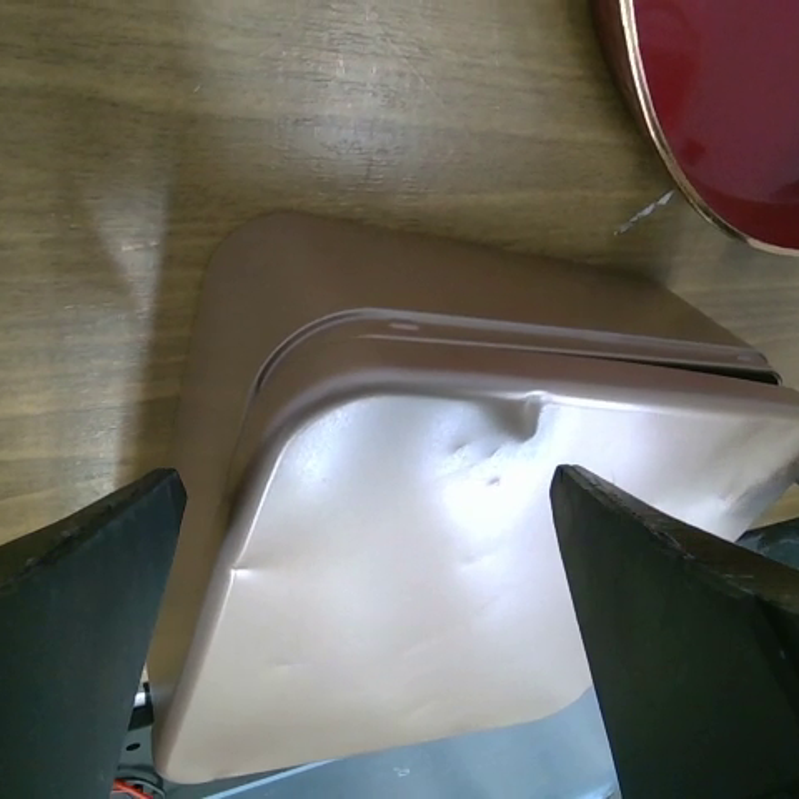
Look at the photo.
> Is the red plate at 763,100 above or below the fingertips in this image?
above
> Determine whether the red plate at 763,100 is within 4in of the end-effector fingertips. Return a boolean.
false
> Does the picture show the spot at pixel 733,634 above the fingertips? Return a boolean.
false
